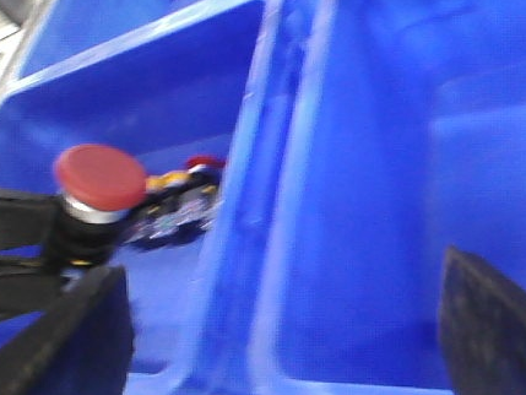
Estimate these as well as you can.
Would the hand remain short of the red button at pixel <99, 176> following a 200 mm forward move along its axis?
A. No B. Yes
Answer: A
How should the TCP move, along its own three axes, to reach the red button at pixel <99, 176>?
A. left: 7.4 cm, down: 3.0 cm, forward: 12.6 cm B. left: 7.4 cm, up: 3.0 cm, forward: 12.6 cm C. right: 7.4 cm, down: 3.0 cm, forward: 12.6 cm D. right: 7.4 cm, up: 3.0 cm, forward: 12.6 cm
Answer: A
